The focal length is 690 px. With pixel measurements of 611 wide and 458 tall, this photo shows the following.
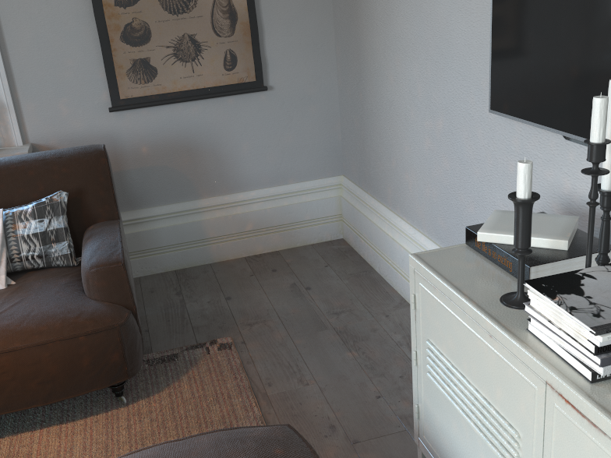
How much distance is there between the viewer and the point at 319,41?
11.7ft

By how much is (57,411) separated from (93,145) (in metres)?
1.11

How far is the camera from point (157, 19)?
3262mm

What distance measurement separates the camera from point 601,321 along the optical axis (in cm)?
114

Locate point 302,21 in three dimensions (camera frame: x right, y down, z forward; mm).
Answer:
(-15, -1043, 3500)

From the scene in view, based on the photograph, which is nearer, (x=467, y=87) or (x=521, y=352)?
(x=521, y=352)

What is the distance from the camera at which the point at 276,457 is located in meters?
1.53

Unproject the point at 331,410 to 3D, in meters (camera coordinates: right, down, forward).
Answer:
(0.09, 0.63, 2.40)

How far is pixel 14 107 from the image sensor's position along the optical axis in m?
3.23

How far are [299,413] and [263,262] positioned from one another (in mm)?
1385

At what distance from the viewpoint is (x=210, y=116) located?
11.5 feet

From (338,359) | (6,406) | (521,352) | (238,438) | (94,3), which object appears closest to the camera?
(521,352)

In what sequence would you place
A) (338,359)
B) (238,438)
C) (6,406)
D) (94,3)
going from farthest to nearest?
(94,3)
(338,359)
(6,406)
(238,438)

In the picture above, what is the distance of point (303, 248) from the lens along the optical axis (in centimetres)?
382

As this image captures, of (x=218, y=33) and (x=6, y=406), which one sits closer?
(x=6, y=406)

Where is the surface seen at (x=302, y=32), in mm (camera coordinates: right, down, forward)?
(-15, -993, 3516)

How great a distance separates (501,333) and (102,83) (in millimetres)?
2567

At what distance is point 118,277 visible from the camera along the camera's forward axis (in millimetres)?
2440

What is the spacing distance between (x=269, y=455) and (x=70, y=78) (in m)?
2.36

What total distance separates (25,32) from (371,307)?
201 centimetres

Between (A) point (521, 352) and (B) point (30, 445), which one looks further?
(B) point (30, 445)

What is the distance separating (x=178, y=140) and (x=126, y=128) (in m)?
0.26

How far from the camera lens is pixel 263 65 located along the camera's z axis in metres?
3.51
